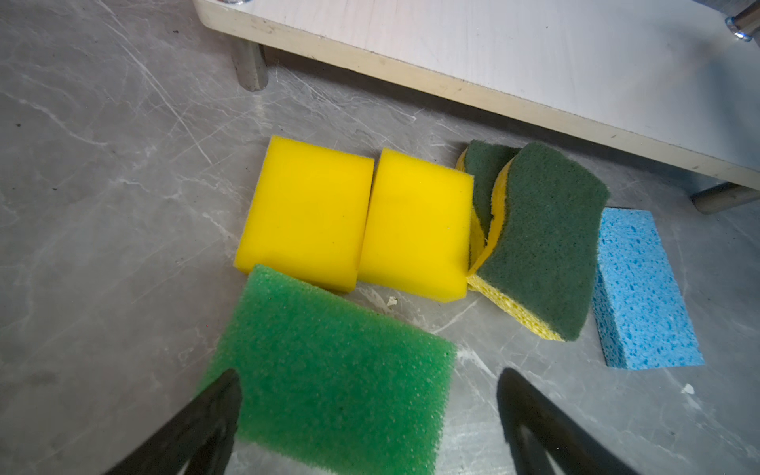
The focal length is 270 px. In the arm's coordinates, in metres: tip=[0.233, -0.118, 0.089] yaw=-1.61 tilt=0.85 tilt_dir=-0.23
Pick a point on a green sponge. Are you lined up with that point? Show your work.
Green sponge: at (329, 370)
Spot straight below the gripper: (351, 374)
Offset right in the image ≈ -0.011 m
Offset up in the image ≈ 0.002 m
Image right, in the arm's axes = (cos(yaw), sin(yaw)) = (cos(-1.61), sin(-1.61)) = (-0.039, -0.999)
Image up, in the arm's axes = (-sin(yaw), cos(yaw)) = (0.999, -0.039)
Move = offset right * image right + offset up * image up = -0.011 * (-0.039, -0.999) + 0.002 * (0.999, -0.039) = (0.002, 0.011) m
New position = tip + move = (0.233, -0.118) + (0.002, 0.011) = (0.235, -0.107) m
Distance to move = sqrt(0.002^2 + 0.011^2) = 0.011 m
Lined up (within 0.02 m)? 0.011 < 0.02, so yes
